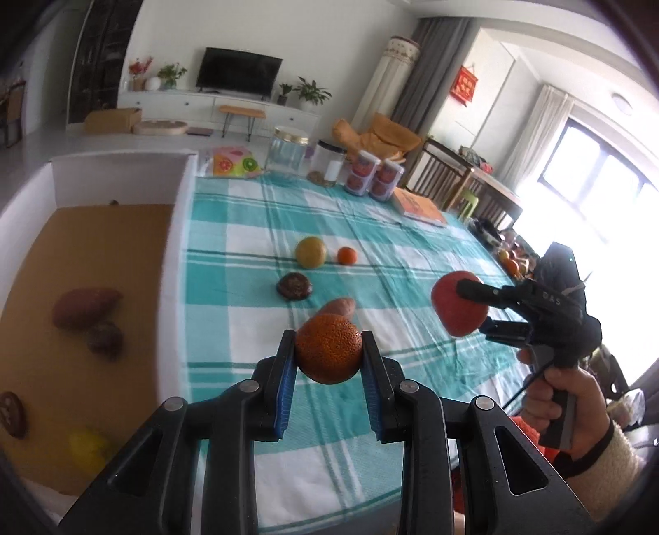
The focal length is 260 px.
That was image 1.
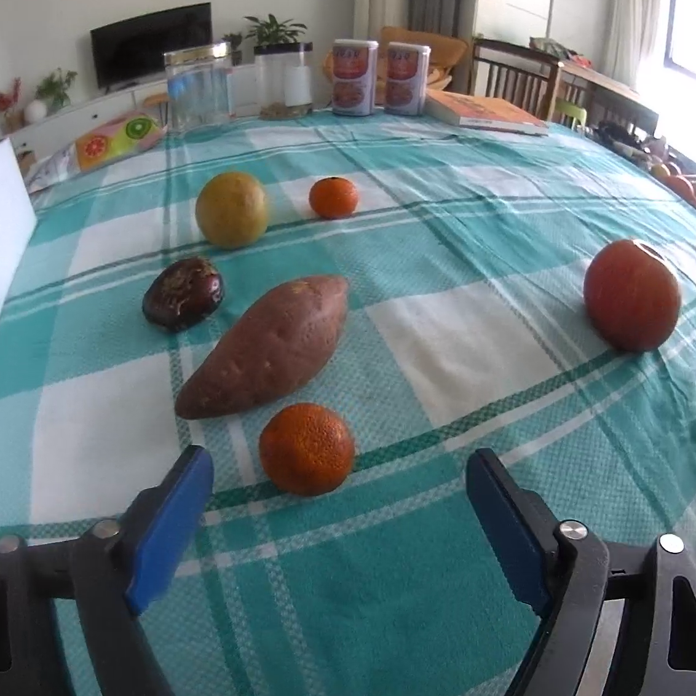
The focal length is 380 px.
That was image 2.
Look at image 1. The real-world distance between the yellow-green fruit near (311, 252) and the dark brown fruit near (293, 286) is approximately 2.7 inches.
